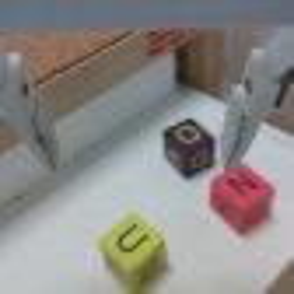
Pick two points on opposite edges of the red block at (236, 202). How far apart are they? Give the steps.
Actual size ≈ 4.0 cm
Edges: (223, 216), (260, 179)
Apparent size = √((260 − 223)² + (216 − 179)²) = 52 px
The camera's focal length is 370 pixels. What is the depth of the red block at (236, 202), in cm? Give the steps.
Distance = focal length × actual size ÷ apparent size = 370 × 4.0 ÷ 52 = 28.5 cm
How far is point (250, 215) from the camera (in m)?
0.277
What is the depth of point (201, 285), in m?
0.263
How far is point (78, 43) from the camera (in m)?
0.304
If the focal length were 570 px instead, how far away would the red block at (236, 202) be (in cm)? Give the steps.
Distance = focal length × actual size ÷ apparent size = 570 × 4.0 ÷ 52 = 43.8 cm
